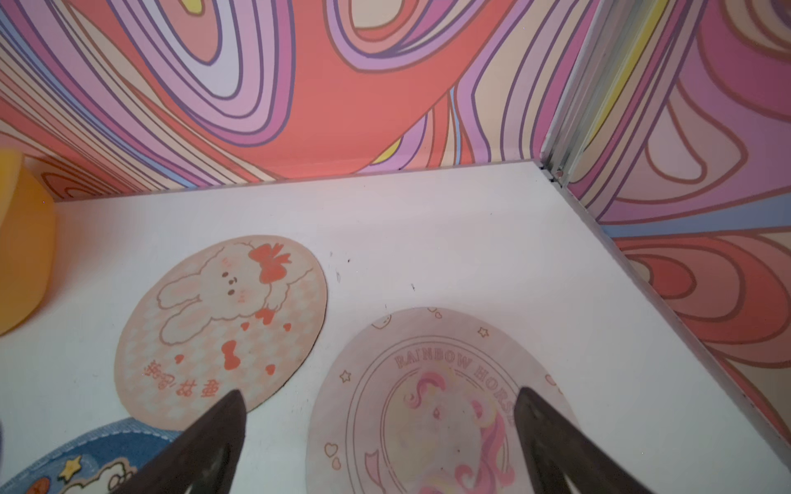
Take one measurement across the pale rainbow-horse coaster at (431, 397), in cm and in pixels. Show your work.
Actual size ~ 17.7 cm
Opposite edges: (316, 400), (565, 400)
Size in the image = 565 - 316 = 249 px
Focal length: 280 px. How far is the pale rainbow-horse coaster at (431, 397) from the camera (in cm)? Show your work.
Depth = focal length * actual size / size in the image = 280 * 17.7 / 249 = 19.9 cm
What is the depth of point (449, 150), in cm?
41.4
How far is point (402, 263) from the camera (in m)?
0.28
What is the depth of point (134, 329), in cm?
23.9
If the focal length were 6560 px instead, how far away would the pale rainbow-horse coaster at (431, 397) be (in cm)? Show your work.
Depth = focal length * actual size / size in the image = 6560 * 17.7 / 249 = 466.3 cm
